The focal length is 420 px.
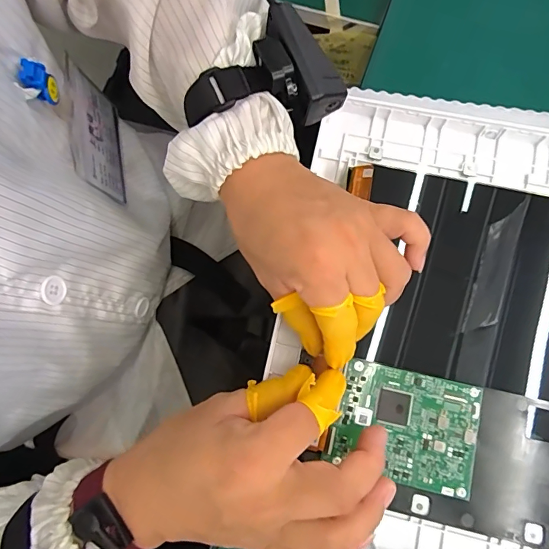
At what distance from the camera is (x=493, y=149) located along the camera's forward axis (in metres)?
0.32

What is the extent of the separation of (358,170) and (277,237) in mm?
114

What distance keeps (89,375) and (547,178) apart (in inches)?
14.83

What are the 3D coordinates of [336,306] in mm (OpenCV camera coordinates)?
(33, 17, 220)

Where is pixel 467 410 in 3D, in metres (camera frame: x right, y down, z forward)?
(0.125, 0.088, 0.270)

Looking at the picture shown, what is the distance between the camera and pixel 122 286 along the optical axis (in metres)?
0.34

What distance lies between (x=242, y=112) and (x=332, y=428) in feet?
0.68

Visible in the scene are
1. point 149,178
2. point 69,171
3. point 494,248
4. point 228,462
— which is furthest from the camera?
point 494,248

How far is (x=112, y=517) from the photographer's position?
225mm

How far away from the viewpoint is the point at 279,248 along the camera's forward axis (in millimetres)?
226

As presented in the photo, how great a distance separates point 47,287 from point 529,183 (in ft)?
1.14

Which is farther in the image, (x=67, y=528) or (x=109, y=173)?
(x=109, y=173)

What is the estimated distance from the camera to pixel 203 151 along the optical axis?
0.25 meters

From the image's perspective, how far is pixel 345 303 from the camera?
0.726ft

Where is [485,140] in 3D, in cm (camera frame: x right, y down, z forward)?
(16.0, -10.2, 31.7)

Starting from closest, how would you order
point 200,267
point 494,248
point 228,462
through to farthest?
point 228,462 → point 200,267 → point 494,248

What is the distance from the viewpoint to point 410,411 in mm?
271

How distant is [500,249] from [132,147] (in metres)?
1.00

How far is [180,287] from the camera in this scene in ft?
1.58

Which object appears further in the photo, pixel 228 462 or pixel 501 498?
pixel 501 498

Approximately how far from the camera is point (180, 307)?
48.7cm

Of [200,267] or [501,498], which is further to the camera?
[200,267]

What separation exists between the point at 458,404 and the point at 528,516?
8.0cm
